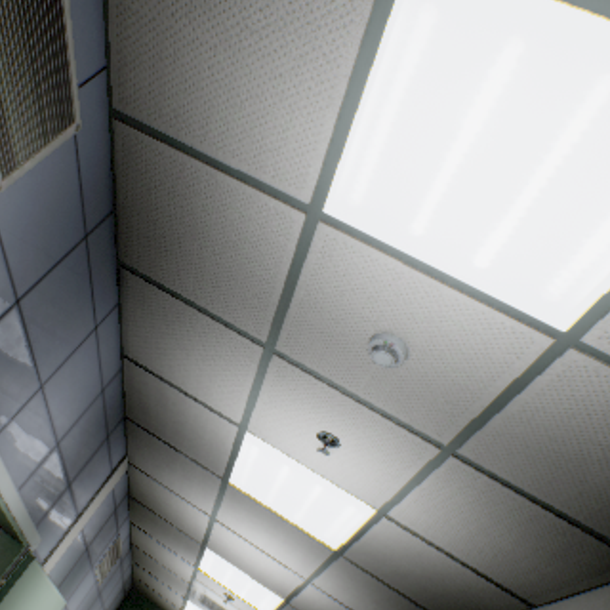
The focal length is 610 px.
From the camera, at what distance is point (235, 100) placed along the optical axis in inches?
86.9

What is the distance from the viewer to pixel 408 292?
2.48 meters

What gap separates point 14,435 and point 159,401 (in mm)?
1261

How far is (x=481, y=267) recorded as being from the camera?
2253 mm

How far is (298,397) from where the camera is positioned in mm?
3394

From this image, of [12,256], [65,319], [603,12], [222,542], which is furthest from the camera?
[222,542]

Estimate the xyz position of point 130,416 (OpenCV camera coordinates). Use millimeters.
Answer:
(-1441, 918, 4804)

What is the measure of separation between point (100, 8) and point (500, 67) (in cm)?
141

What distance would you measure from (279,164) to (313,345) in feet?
3.30

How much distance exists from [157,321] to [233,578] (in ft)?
13.9

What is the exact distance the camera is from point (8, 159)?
6.79 feet

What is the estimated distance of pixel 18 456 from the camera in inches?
133

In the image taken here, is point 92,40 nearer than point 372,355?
Yes

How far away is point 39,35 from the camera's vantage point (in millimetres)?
1931

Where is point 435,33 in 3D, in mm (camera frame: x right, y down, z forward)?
(340, -741, 1775)

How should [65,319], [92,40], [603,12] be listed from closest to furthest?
1. [603,12]
2. [92,40]
3. [65,319]

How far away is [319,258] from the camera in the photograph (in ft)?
8.44

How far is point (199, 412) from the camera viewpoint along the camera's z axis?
413cm

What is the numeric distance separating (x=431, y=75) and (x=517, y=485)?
2.00 m

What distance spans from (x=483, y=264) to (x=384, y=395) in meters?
1.00

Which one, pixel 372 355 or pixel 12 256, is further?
pixel 372 355

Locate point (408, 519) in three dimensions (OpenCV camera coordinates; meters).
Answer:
(0.59, 1.29, 3.76)
